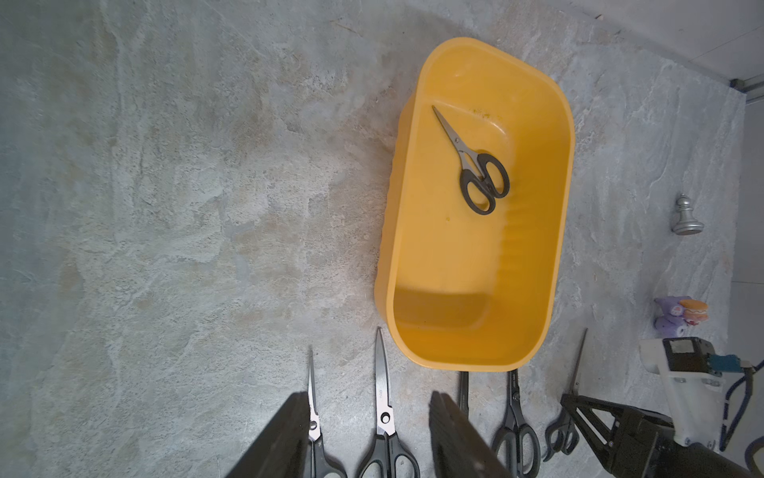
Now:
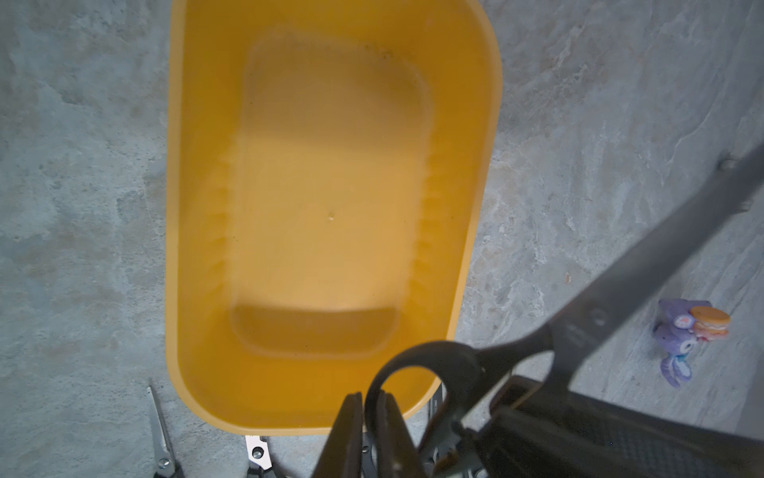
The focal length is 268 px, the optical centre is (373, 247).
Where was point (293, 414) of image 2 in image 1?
[446, 359]
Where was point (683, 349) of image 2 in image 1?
[678, 333]
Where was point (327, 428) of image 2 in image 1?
[475, 368]
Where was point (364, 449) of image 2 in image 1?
on the gripper
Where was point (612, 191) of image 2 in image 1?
[616, 215]
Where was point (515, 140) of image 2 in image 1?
hidden
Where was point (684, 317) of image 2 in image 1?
[676, 306]
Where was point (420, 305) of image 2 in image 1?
[510, 287]
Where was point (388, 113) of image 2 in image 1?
[484, 152]
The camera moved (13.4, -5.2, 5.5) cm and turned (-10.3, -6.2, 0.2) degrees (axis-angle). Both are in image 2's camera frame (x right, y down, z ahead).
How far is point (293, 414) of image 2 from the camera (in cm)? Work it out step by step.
Same point in image 1: (446, 359)
Lens distortion: small, but non-square pixels can throw off triangulation
Depth: about 16.8 cm
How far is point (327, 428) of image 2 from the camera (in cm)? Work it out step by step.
Same point in image 1: (475, 368)
Lens distortion: small, but non-square pixels can throw off triangulation
Depth: about 16.4 cm
